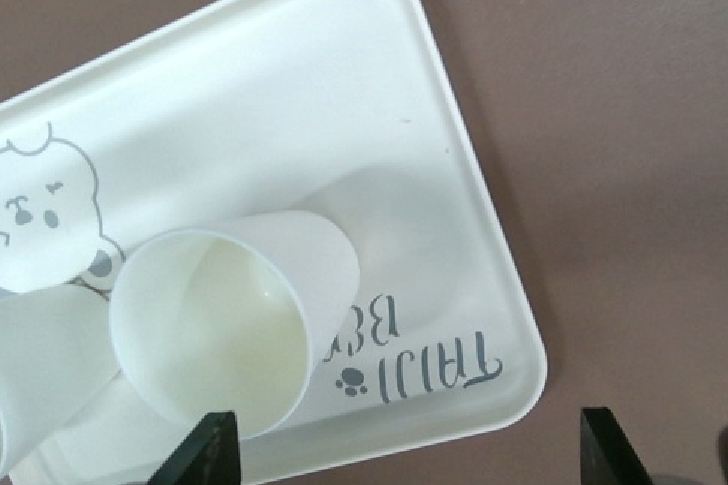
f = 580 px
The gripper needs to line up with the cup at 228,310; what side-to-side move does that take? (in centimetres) left 8.5 centimetres
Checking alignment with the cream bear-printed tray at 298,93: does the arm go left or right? left
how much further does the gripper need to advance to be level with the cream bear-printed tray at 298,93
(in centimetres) 10.8 centimetres
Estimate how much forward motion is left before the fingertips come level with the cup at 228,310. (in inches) 3.7 inches
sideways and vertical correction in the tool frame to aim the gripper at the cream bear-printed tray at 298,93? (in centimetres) left 5.4 centimetres / up 9.9 centimetres
